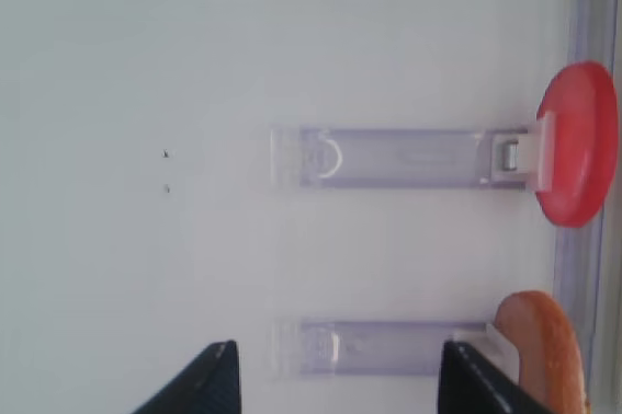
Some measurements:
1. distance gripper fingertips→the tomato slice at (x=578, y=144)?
17.4 centimeters
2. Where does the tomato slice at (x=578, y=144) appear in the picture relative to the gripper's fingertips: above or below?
above
